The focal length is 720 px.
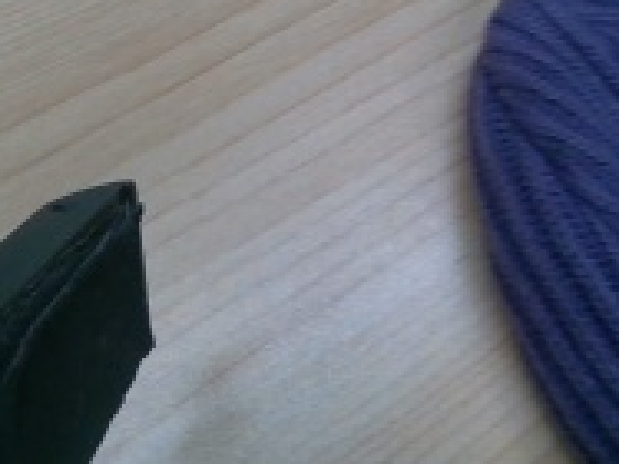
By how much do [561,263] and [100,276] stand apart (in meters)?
0.088

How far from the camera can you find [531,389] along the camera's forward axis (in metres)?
0.147

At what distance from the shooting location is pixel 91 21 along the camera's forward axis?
178 mm

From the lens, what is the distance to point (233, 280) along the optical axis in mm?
155

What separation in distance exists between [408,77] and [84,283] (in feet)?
0.367

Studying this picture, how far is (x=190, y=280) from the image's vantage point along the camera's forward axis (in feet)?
0.509

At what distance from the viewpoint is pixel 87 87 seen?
172 millimetres

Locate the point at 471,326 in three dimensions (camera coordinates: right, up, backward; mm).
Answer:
(34, -20, -152)

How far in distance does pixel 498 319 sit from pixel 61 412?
0.099 meters

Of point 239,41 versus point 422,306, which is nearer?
point 422,306

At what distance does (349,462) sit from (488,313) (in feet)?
0.138

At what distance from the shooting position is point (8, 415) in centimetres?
6.9

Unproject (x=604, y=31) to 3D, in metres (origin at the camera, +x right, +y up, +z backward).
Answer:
(0.066, 0.045, -0.153)

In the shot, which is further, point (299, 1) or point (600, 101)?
point (299, 1)

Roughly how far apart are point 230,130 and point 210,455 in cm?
7.1

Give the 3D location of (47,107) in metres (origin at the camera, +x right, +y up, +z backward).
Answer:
(-0.061, 0.029, -0.170)

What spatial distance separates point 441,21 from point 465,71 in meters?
0.016

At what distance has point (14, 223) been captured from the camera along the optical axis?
160 millimetres

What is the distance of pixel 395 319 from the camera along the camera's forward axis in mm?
152

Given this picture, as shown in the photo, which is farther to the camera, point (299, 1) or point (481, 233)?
point (299, 1)

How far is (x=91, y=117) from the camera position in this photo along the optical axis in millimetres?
169
